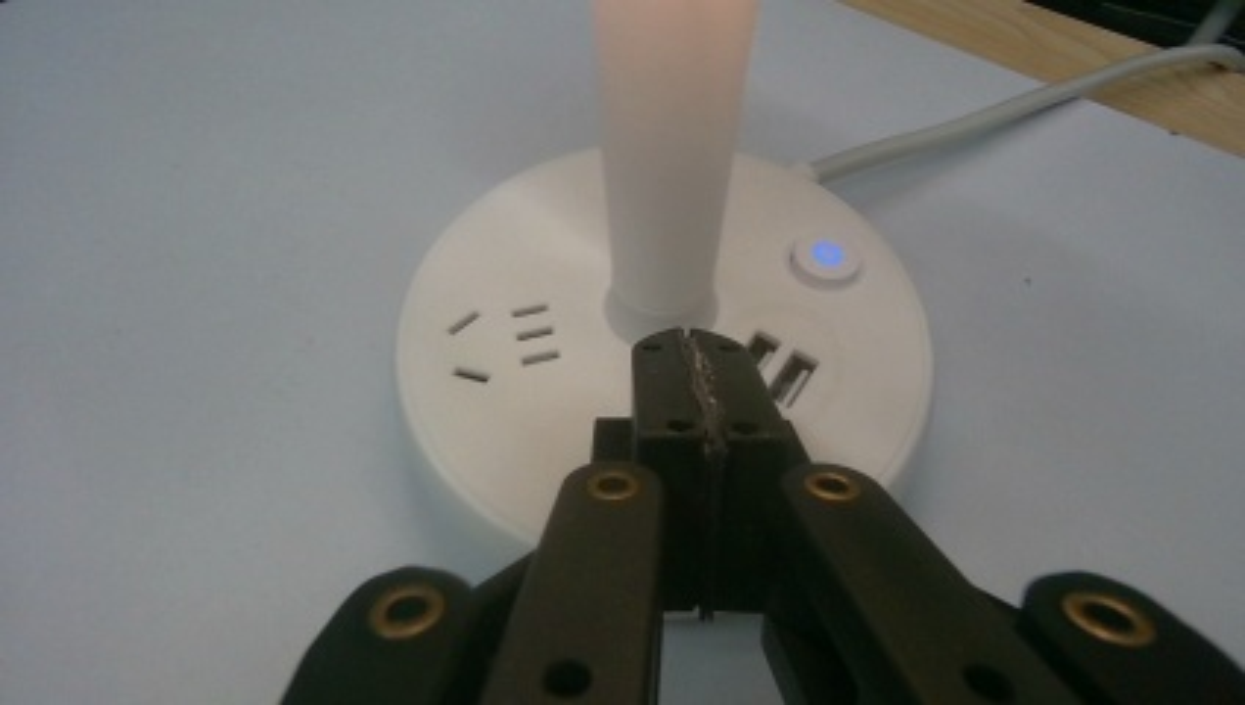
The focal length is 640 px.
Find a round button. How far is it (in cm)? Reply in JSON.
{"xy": [823, 257], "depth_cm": 14.3}
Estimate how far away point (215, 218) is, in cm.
19.7
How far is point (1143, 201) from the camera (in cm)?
19.9
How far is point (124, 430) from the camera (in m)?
0.15
